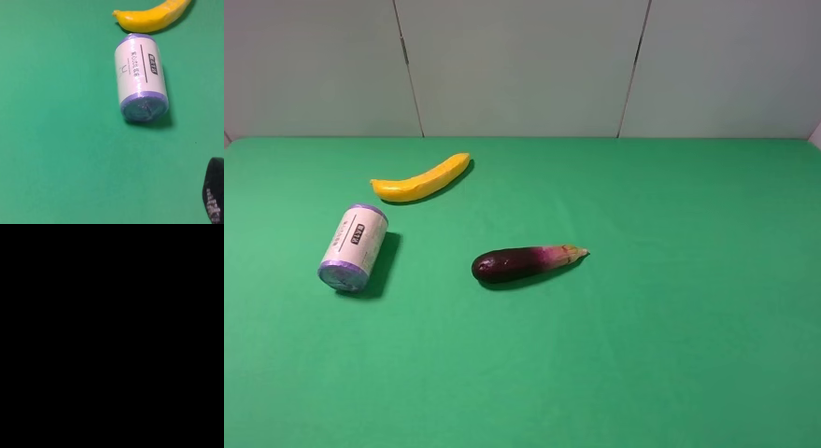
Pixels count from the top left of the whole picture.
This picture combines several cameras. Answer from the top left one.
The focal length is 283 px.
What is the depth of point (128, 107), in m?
0.374
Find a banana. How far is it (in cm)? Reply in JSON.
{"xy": [153, 13], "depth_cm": 47.9}
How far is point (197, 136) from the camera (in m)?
0.392
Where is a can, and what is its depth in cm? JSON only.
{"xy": [141, 79], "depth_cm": 36.7}
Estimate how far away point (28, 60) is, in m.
0.477
